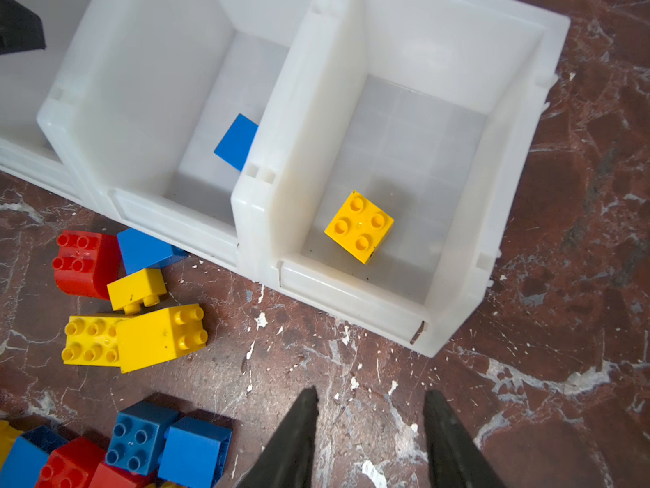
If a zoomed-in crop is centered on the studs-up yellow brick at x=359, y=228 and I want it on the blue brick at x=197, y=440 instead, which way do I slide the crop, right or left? Left
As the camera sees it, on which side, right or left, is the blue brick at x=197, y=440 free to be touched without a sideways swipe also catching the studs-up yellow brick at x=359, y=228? Left
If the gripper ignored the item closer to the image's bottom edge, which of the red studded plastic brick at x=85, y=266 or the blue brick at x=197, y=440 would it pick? The red studded plastic brick
